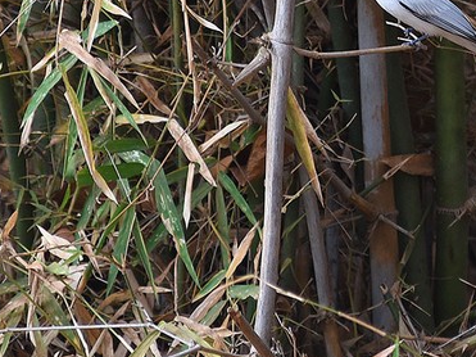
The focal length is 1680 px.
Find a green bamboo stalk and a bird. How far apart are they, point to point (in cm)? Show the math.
Green bamboo stalk: pixel (409, 200), depth ≈ 136.5 cm
Bird: pixel (458, 30), depth ≈ 120.9 cm
Offset across the image ≈ 12.9 cm
Depth offset = 136.5 - 120.9 = 15.6 cm
Total distance = sqrt(offset across the image^2 + depth offset^2) = sqrt(12.9^2 + 15.6^2) = 20.2 cm
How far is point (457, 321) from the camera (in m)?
1.387
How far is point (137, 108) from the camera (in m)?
1.193
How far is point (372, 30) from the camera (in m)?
1.322
